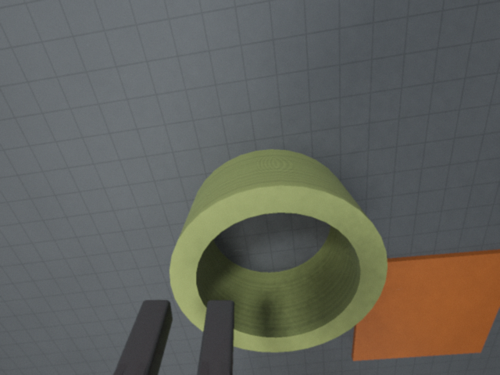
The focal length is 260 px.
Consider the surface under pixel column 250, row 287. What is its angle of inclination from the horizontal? 90 deg
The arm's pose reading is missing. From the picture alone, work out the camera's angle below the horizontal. 65 deg
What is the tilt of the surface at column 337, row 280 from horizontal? 90 deg
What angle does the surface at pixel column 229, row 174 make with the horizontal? 90 deg
